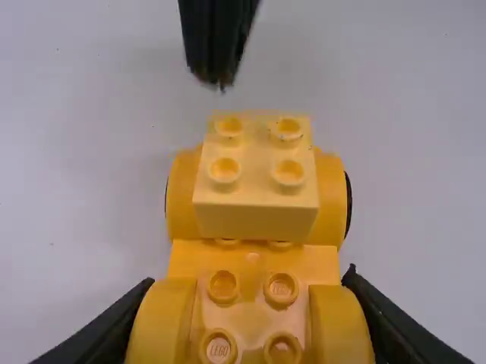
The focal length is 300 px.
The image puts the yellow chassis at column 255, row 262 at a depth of three inches.
